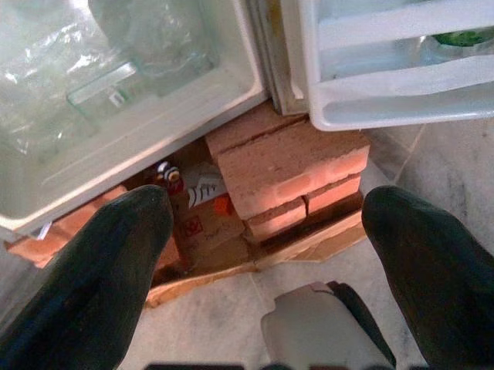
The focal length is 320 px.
Q: Measure longest side of the bricks.
Options: 5.3 in | 7.5 in
A: 7.5 in
Q: Before I do anything, I need to know how wide the bricks is.
Options: 1.9 in | 3.8 in
A: 3.8 in
